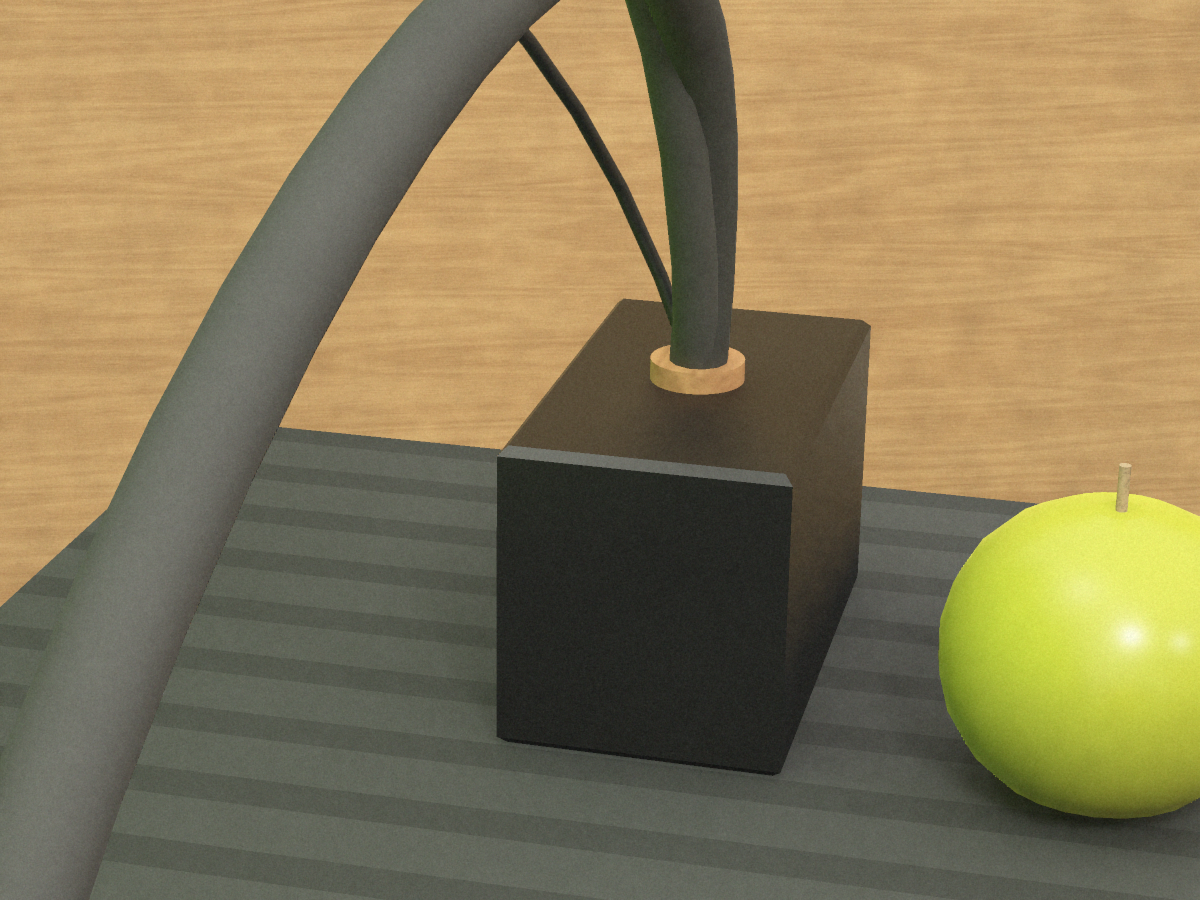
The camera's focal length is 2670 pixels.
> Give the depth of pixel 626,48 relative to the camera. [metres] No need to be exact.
2.5
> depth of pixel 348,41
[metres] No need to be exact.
2.5
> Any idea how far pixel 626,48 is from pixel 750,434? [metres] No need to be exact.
2.0
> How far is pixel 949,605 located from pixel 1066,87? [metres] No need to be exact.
2.1
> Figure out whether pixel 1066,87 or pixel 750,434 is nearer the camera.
pixel 750,434
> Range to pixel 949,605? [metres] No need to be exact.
0.6
